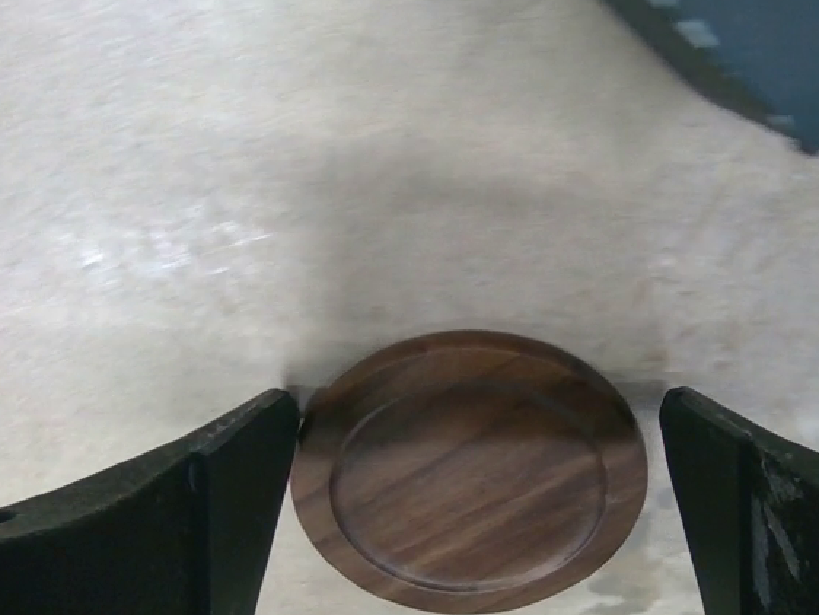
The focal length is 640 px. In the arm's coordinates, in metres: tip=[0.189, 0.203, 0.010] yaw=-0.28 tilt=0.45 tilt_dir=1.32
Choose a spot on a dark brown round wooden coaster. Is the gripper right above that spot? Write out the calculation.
Dark brown round wooden coaster: at (471, 462)
Where the gripper would land: (478, 399)
Offset right in the image: about -0.002 m
Offset up in the image: about -0.015 m
Image right, in the arm's axes = (cos(yaw), sin(yaw)) = (cos(-0.28), sin(-0.28)) = (0.961, -0.276)
Image up, in the arm's axes = (-sin(yaw), cos(yaw)) = (0.276, 0.961)
Move = offset right * image right + offset up * image up = -0.002 * (0.961, -0.276) + (-0.015) * (0.276, 0.961) = (-0.006, -0.014) m
Goal = tip + move = (0.189, 0.203) + (-0.006, -0.014) = (0.183, 0.189) m
Length of the move = sqrt((-0.006)^2 + (-0.014)^2) = 0.015 m
Lined up (within 0.02 m)? 0.015 < 0.02, so yes
